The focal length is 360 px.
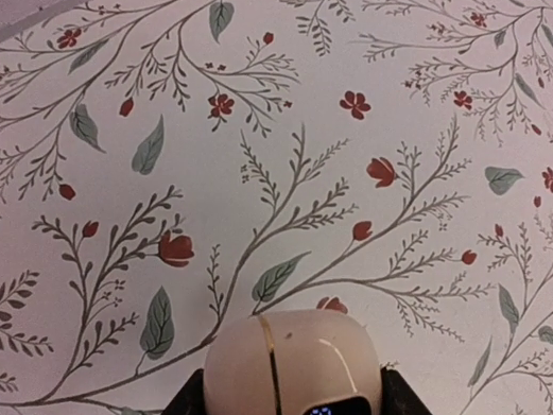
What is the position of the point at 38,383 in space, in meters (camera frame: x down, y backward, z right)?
(0.082, -0.131, -0.112)

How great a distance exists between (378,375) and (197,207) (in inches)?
4.29

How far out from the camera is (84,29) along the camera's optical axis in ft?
0.594

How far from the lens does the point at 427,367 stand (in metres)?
0.152

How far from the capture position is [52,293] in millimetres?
143

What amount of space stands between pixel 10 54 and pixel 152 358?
19.9 centimetres

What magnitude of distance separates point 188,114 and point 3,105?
0.116 m

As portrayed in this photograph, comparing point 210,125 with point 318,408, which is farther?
point 210,125

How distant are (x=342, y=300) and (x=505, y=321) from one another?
96 mm

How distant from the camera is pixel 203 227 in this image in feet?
0.521

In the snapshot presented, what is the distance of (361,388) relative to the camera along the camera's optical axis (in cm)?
7.4

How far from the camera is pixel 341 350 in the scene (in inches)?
2.99

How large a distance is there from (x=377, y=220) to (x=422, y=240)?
0.086 feet

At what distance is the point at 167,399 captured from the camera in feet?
0.450

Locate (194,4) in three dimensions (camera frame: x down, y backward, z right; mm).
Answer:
(-122, -192, -51)

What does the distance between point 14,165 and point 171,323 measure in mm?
117

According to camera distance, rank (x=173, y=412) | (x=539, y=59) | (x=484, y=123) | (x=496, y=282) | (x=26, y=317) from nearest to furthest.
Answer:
(x=173, y=412) < (x=26, y=317) < (x=496, y=282) < (x=484, y=123) < (x=539, y=59)

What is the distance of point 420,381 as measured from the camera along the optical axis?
0.491 ft

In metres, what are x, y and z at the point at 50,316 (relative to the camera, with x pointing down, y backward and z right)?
(0.050, -0.140, -0.105)

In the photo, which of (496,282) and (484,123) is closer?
(496,282)

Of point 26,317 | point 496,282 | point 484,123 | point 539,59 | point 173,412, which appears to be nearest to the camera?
point 173,412

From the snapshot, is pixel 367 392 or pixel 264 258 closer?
pixel 367 392

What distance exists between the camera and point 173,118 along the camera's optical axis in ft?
0.561
